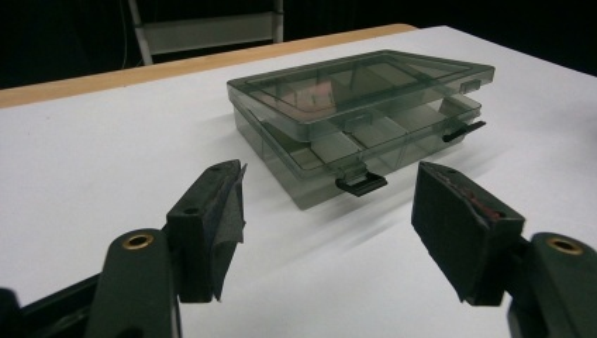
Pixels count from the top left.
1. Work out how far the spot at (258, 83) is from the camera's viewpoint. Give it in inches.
The depth is 11.5 in.
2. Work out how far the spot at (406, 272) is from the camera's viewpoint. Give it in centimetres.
19.5 cm.
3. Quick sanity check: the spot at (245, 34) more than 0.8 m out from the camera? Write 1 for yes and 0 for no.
1
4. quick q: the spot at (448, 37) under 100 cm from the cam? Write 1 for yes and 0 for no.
1
